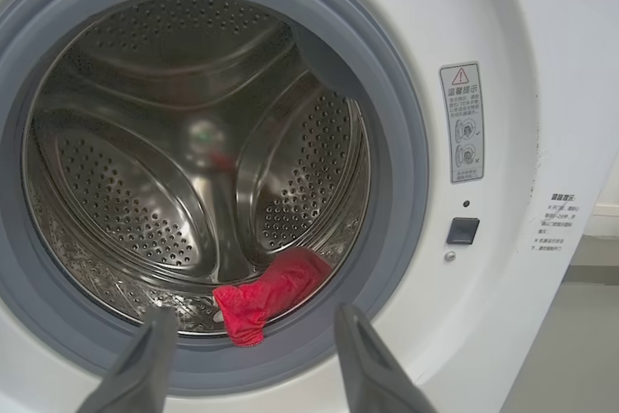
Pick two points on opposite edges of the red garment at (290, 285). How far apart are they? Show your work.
Physical size ≈ 11.5 cm
Opposite edges: (224, 322), (328, 265)
Size in pixels = √((328 − 224)² + (322 − 265)²) = 119 px
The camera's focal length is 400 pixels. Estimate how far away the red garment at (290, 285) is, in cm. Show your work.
Depth = focal length × physical size / size in pixels = 400 × 11.5 / 119 = 38.7 cm
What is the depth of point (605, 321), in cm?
101.7
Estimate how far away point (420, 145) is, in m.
0.273
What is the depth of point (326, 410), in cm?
38.1
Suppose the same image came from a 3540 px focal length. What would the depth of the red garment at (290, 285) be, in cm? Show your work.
Depth = focal length × physical size / size in pixels = 3540 × 11.5 / 119 = 342.1 cm
